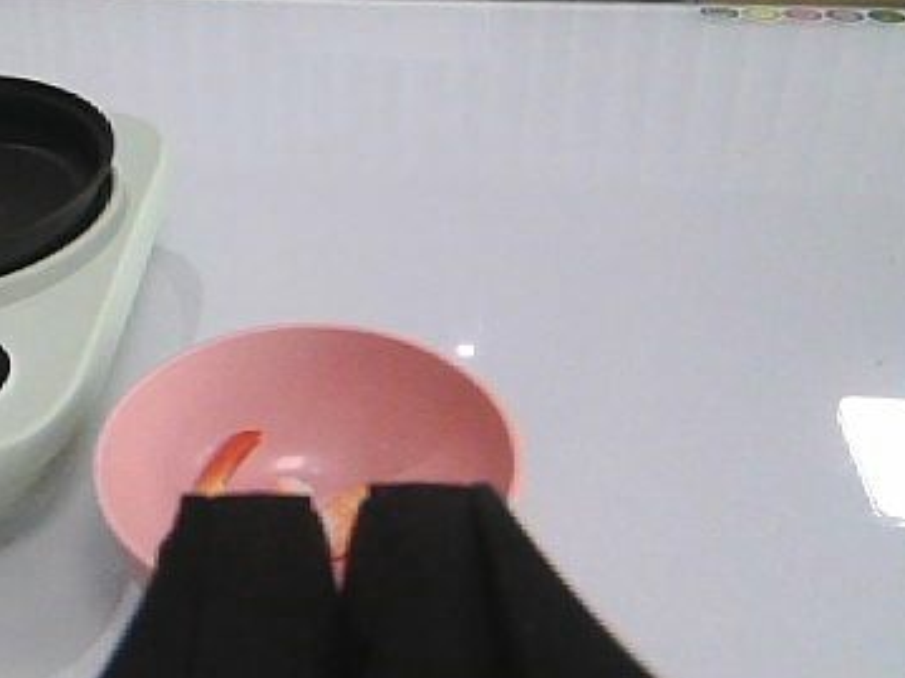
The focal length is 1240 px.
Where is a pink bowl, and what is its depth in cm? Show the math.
Pixel: (354, 407)
Edges: (97, 469), (485, 391)
Apparent size = √((485 - 97)² + (469 - 391)²) = 396 px
Physical size ≈ 12.8 cm
Depth = focal length · physical size / apparent size = 1240 · 12.8 / 396 = 40.1 cm
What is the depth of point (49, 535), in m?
0.434
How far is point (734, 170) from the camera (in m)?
0.664
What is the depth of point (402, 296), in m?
0.561
